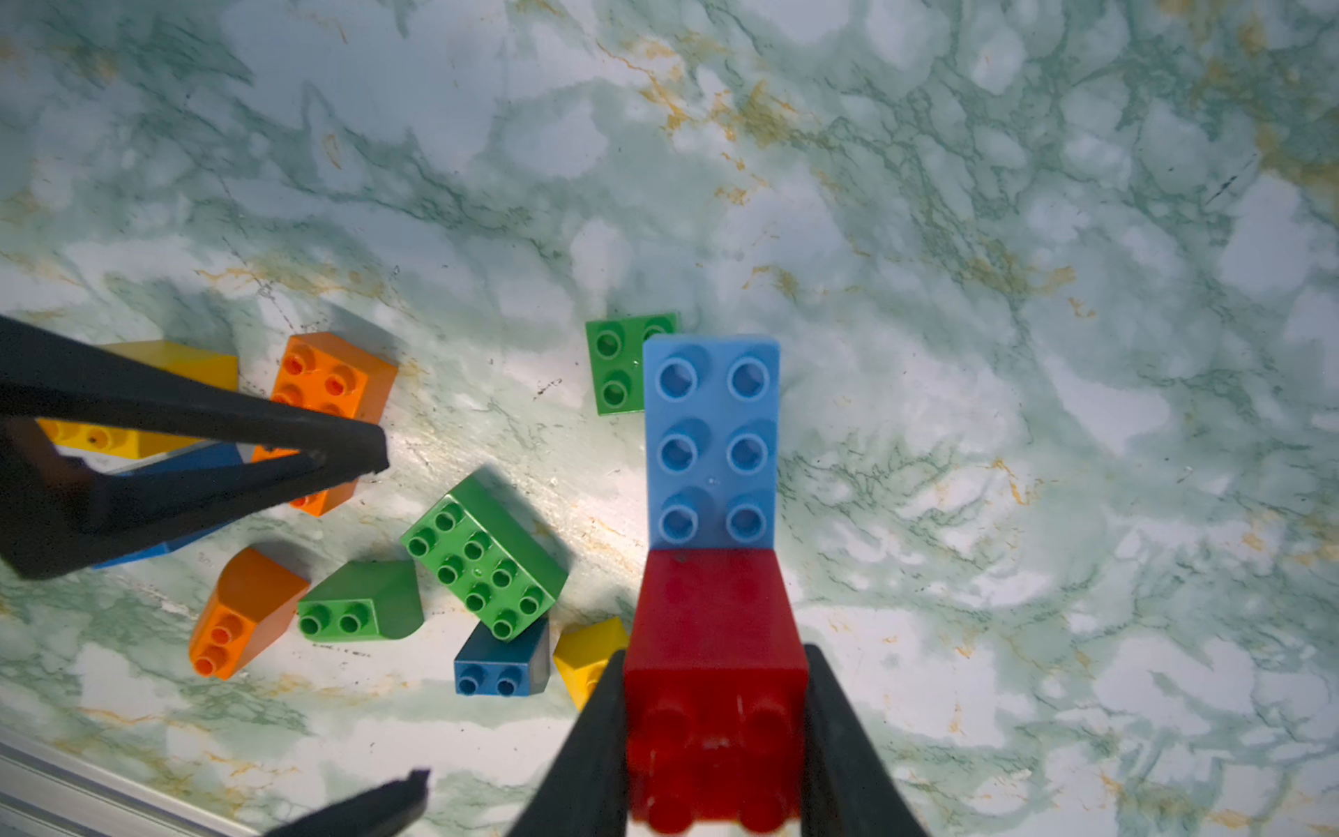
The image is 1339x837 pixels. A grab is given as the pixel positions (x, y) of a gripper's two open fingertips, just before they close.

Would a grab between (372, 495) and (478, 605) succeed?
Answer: No

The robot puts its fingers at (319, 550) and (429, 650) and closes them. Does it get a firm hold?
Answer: Yes

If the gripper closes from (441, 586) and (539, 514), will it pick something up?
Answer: Yes

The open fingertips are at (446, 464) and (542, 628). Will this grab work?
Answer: No

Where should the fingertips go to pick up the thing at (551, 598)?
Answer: [[425, 571], [578, 562]]

